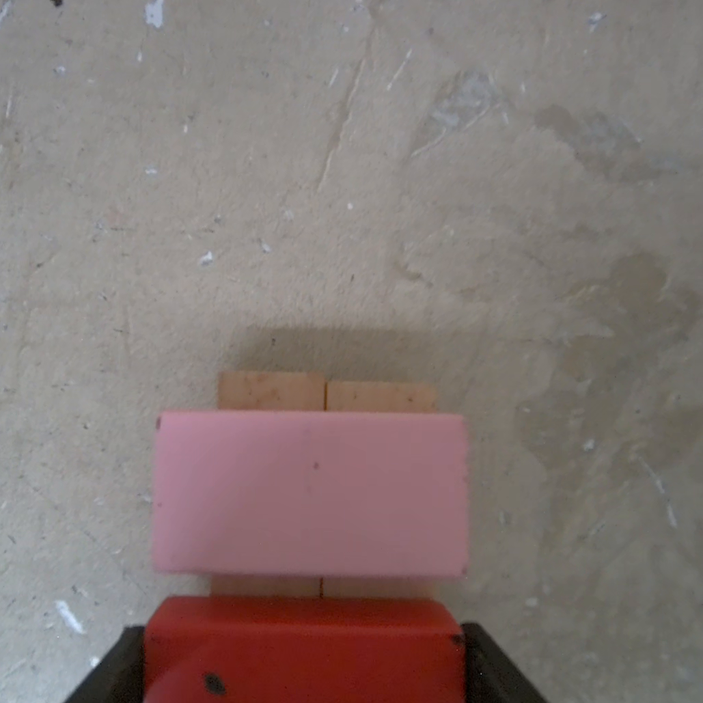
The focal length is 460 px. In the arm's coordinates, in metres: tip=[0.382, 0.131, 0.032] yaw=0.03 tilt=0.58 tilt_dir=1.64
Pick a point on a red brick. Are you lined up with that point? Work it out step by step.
Red brick: at (302, 692)
Where the gripper would land: (294, 654)
Gap right in the picture ≈ 0.002 m
Gap up in the picture ≈ -0.002 m
Picture right, in the arm's axes = (cos(yaw), sin(yaw)) = (cos(0.03), sin(0.03)) = (1.000, 0.030)
Picture up, in the arm's axes = (-sin(yaw), cos(yaw)) = (-0.030, 1.000)
Move = gap right × picture right + gap up × picture up = 0.002 × (1.000, 0.030) + (-0.002) × (-0.030, 1.000) = (0.002, -0.002) m
Goal = tip + move = (0.382, 0.131) + (0.002, -0.002) = (0.384, 0.129) m
Length of the move = √(0.002² + (-0.002)²) = 0.003 m
Lined up (within 0.02 m)? 0.003 < 0.02, so yes
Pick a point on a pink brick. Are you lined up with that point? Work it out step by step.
Pink brick: at (309, 491)
Where the gripper would land: (294, 654)
Gap right in the picture ≈ 0.004 m
Gap up in the picture ≈ 0.031 m
Picture right, in the arm's axes = (cos(yaw), sin(yaw)) = (cos(0.03), sin(0.03)) = (1.000, 0.030)
Picture up, in the arm's axes = (-sin(yaw), cos(yaw)) = (-0.030, 1.000)
Move = gap right × picture right + gap up × picture up = 0.004 × (1.000, 0.030) + 0.031 × (-0.030, 1.000) = (0.003, 0.031) m
Goal = tip + move = (0.382, 0.131) + (0.003, 0.031) = (0.385, 0.162) m
Length of the move = √(0.003² + 0.031²) = 0.031 m
Lined up (within 0.02 m)? 0.031 ≥ 0.02, so no
